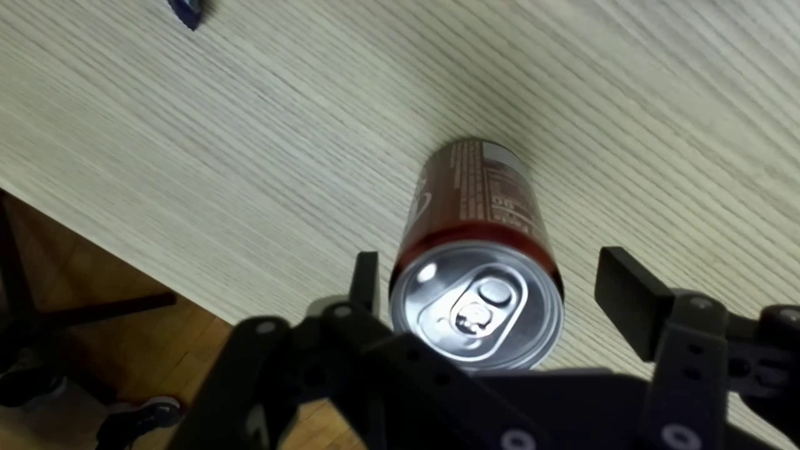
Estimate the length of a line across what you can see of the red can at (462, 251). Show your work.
Physical size ≈ 5.2 cm
Edges: (402, 235), (560, 278)
Apparent size = √((560 - 402)² + (278 - 235)²) = 164 px
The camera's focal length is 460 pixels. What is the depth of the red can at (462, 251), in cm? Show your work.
Distance from the camera = focal length × physical size / apparent size = 460 × 5.2 / 164 = 14.6 cm
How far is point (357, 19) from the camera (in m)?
0.21
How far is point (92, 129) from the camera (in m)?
0.25
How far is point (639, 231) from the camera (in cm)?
23.3
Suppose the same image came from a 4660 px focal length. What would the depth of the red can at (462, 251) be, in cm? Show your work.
Distance from the camera = focal length × physical size / apparent size = 4660 × 5.2 / 164 = 147.8 cm
